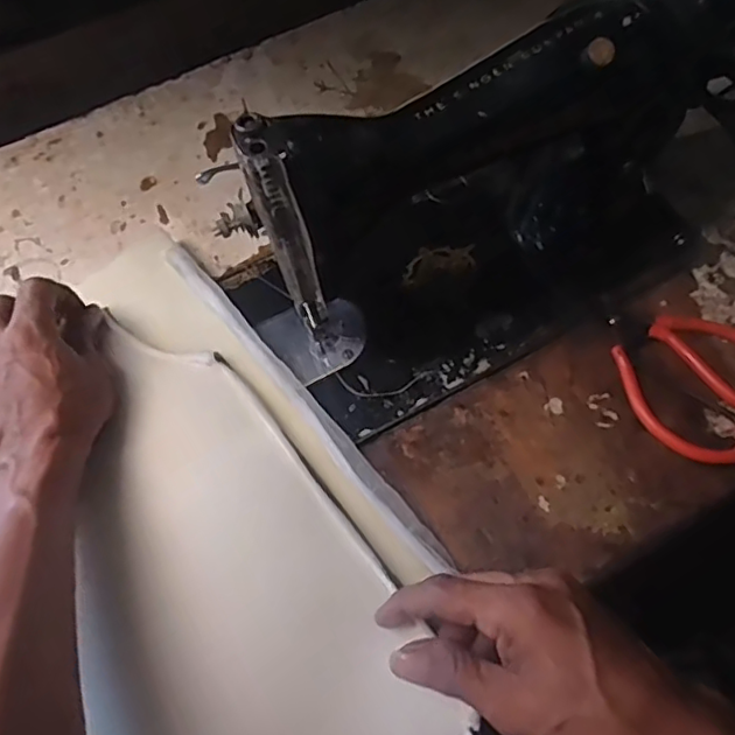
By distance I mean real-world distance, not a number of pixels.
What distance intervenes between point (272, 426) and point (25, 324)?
16.8 centimetres

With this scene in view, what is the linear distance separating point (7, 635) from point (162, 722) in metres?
0.100

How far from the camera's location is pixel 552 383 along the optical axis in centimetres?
45.6

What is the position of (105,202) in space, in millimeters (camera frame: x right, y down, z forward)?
(-225, -143, 575)

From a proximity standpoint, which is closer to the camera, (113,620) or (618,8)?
(618,8)

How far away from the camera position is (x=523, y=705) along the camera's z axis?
314 mm

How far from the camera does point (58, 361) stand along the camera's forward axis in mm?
426

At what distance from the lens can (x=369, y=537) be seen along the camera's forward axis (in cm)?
41.6

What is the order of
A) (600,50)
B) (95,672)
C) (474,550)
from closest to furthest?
1. (600,50)
2. (95,672)
3. (474,550)

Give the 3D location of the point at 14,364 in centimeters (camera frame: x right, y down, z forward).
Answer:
(-21.6, -0.3, 42.2)

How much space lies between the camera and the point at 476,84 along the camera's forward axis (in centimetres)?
35.2

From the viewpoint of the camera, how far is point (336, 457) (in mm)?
434

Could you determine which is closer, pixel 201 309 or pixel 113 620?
pixel 113 620

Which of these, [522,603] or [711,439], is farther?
[711,439]

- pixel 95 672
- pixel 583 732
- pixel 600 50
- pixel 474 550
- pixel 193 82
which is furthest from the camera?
pixel 193 82

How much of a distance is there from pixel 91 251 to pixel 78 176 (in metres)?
0.089

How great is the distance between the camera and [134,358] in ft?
1.584

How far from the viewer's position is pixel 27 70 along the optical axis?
0.683 m

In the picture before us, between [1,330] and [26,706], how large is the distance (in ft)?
0.756

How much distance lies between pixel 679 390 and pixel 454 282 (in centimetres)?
17.8

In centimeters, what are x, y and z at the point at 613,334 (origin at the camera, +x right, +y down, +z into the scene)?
(17.6, -2.4, 45.8)

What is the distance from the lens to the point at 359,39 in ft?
2.076

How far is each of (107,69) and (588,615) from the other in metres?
0.712
